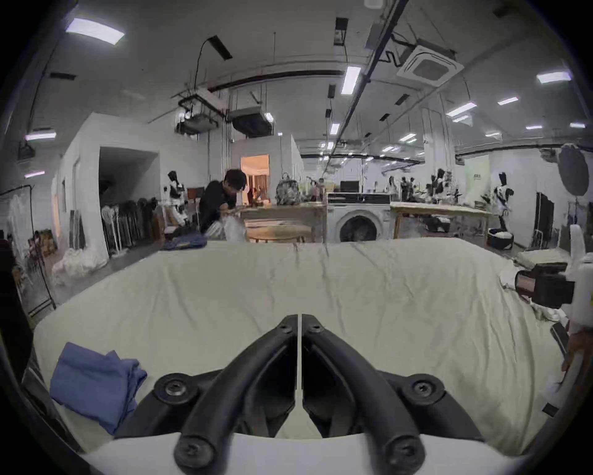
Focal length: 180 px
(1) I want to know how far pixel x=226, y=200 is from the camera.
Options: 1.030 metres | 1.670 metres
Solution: 1.670 metres
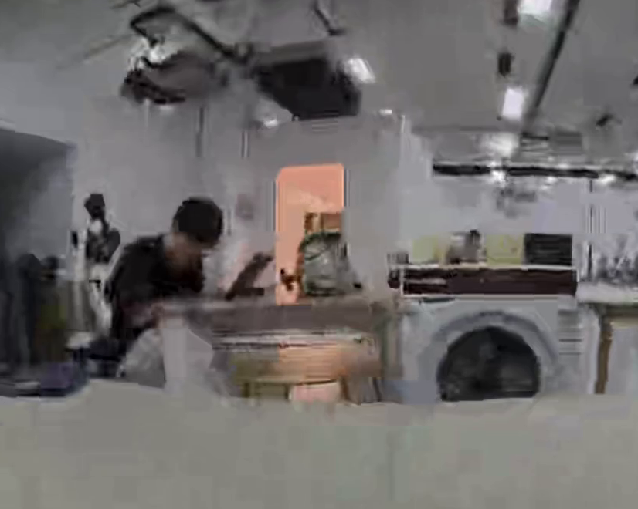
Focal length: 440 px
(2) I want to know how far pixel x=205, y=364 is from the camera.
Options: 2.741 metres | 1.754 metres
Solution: 1.754 metres
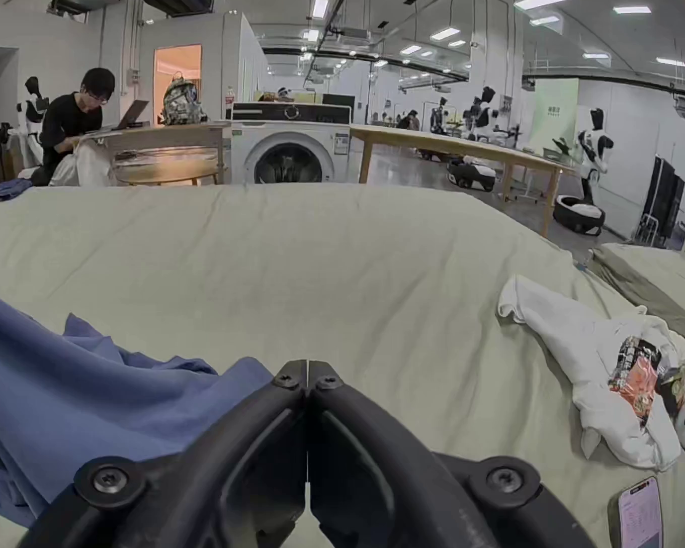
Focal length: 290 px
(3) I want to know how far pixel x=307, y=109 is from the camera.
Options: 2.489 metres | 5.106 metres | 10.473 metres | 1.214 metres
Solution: 1.214 metres
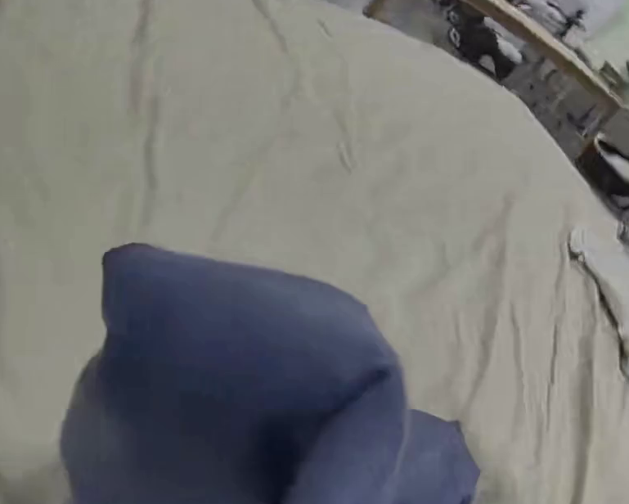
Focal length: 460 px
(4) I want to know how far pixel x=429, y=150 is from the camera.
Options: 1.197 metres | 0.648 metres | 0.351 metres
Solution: 0.648 metres
